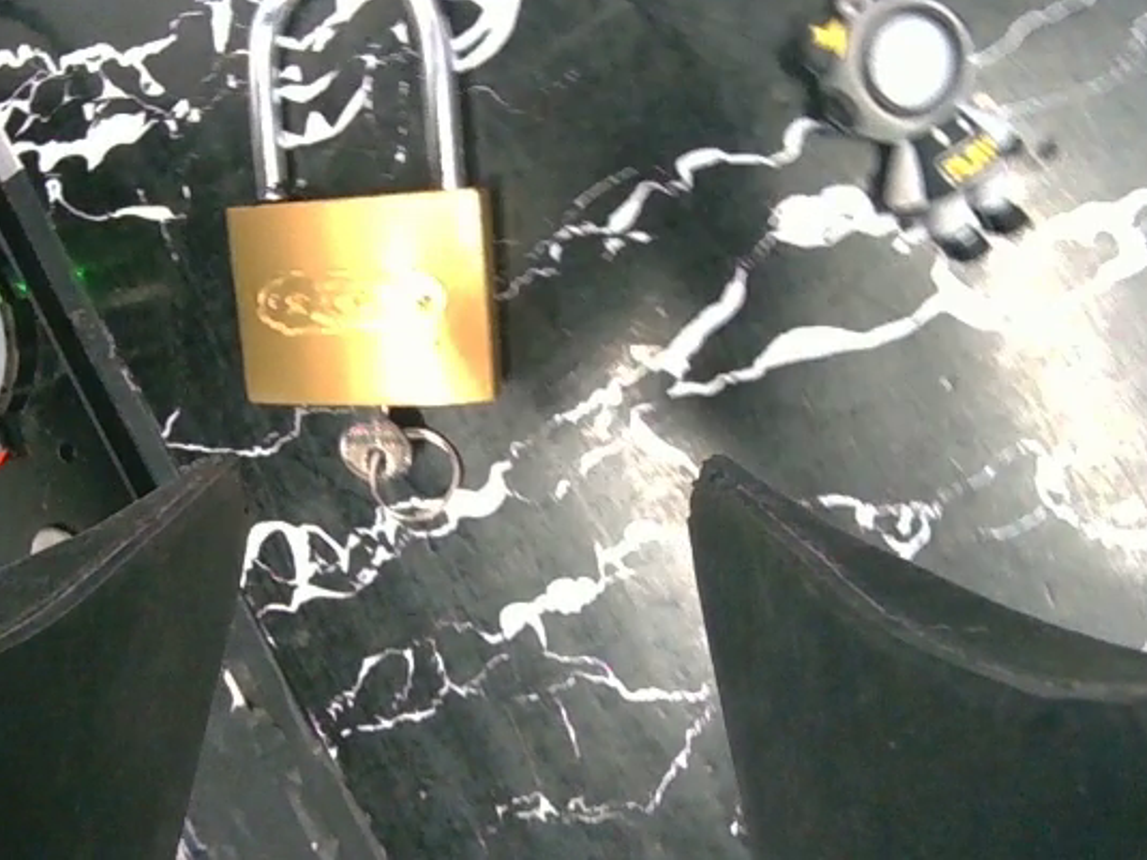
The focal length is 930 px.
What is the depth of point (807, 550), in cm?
10.1
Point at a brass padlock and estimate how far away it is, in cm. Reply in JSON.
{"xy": [365, 301], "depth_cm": 22.0}
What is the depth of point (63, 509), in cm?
27.8
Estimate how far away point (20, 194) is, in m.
0.268
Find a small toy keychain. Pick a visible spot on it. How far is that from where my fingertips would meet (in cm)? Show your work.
Where the fingertips would meet: pixel (428, 465), depth ≈ 14.9 cm
Small toy keychain: pixel (888, 54), depth ≈ 17.4 cm
Ahead = object depth - fingertip depth = 17.4 - 14.9 = 2.5 cm
Right of the fingertips ≈ 8.5 cm
Down from the fingertips ≈ -7.4 cm
Total distance = √(ahead² + right² + down²) = √(2.5² + 8.5² + (-7.4)²) = 11.5 cm
